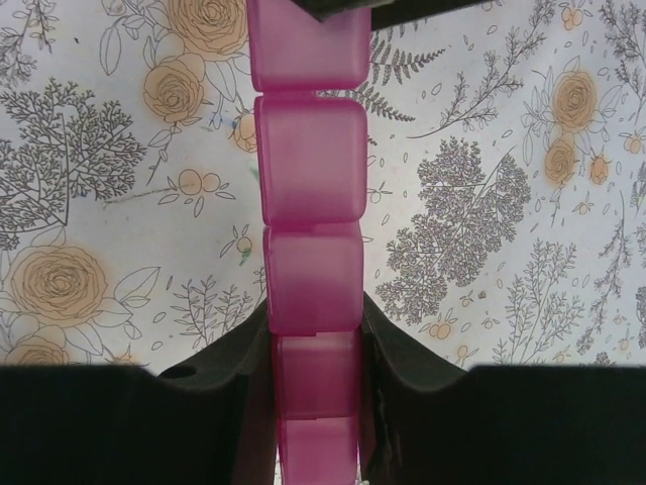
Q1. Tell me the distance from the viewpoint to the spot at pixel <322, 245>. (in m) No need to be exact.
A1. Roughly 0.09 m from the viewpoint.

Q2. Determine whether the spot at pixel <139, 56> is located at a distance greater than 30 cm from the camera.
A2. no

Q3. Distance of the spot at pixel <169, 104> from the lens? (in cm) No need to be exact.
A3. 19 cm from the camera.

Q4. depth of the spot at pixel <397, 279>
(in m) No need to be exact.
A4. I'd estimate 0.25 m.

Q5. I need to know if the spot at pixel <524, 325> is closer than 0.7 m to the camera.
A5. yes

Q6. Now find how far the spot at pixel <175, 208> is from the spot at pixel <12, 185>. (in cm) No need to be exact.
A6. Just about 7 cm.

